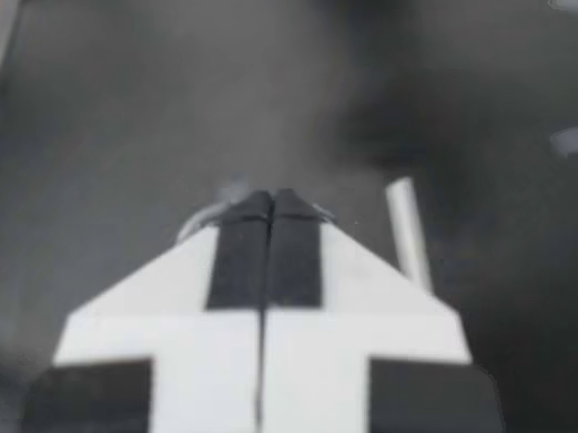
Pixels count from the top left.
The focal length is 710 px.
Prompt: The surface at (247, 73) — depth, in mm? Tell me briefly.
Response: The surface at (247, 73) is at a depth of 532 millimetres.

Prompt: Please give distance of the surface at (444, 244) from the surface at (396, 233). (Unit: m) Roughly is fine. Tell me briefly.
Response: The estimated distance from the surface at (396, 233) to the surface at (444, 244) is 0.03 metres.

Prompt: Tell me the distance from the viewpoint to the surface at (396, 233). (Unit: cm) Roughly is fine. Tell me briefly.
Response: Along the camera's viewing axis, the surface at (396, 233) is 42 centimetres out.

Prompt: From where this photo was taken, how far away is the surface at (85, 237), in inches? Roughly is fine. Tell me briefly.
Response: The surface at (85, 237) appears at a camera distance of 19 inches.

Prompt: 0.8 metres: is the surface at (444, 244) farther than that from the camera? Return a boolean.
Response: false

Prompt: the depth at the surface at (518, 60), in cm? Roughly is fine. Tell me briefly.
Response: From the viewpoint of this photo, the surface at (518, 60) is 48 centimetres away.

